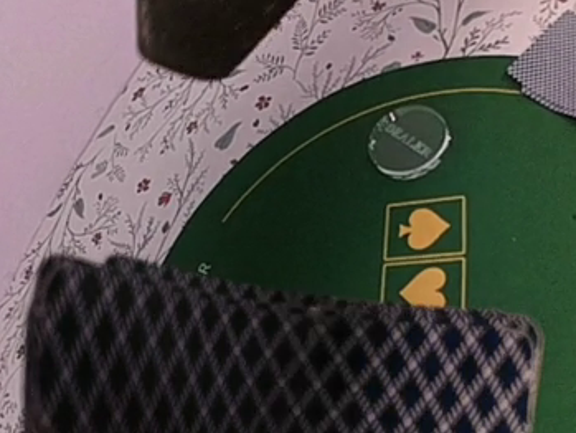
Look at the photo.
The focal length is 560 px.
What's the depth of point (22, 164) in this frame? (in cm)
~57.6 cm
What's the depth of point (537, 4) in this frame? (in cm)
~41.5 cm
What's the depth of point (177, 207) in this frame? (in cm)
~50.0 cm
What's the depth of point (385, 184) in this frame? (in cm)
~40.0 cm
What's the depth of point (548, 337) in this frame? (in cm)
~29.4 cm
